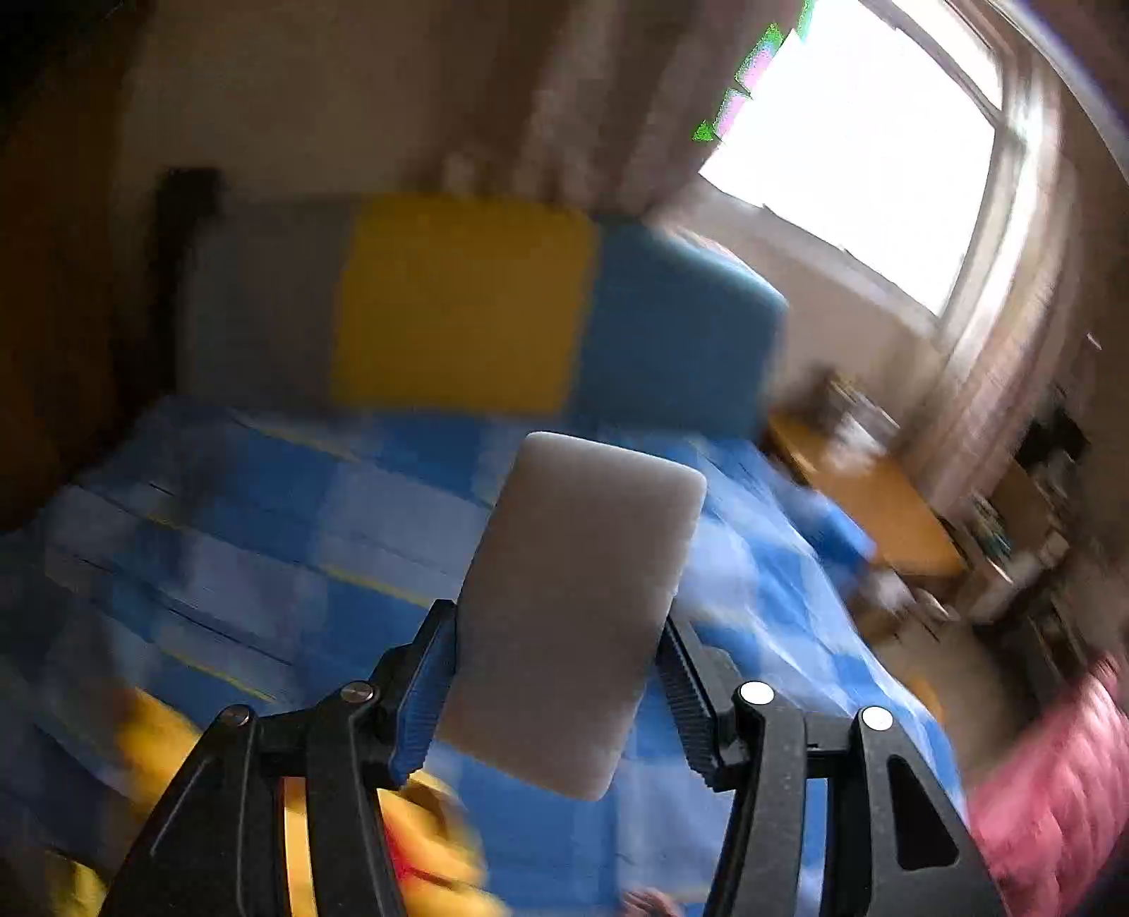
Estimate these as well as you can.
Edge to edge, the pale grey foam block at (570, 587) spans 0.05 m.
